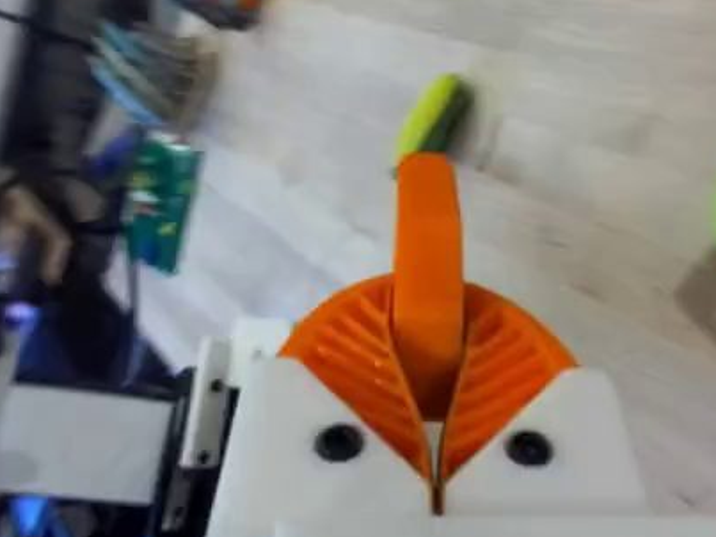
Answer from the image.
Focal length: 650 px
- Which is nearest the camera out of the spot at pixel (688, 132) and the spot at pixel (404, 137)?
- the spot at pixel (688, 132)
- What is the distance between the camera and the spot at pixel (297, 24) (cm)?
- roughly 70.2 cm
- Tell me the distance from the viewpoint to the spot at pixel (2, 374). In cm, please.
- roughly 35.9 cm
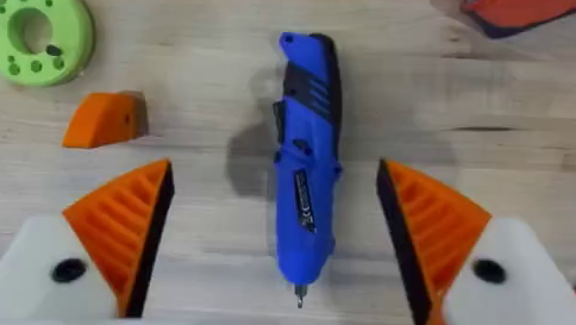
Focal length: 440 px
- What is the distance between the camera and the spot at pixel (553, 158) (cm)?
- roughly 37.8 cm
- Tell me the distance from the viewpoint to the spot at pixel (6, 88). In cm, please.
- roughly 37.2 cm
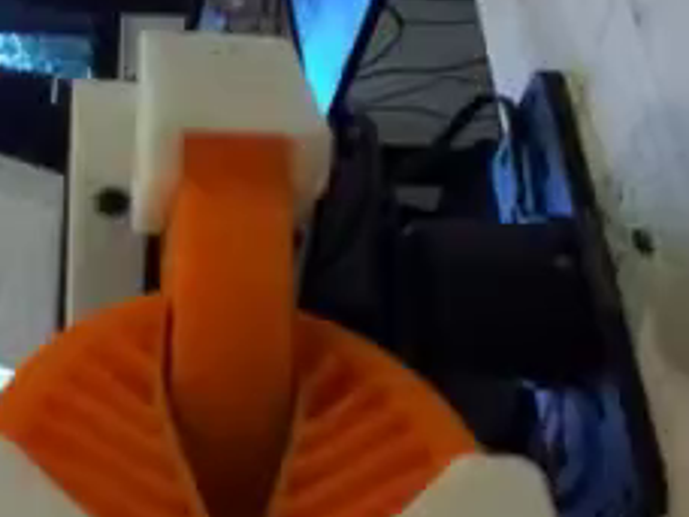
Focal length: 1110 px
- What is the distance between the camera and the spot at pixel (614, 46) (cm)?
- roughly 43.5 cm
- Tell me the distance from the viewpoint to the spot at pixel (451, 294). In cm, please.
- roughly 41.7 cm
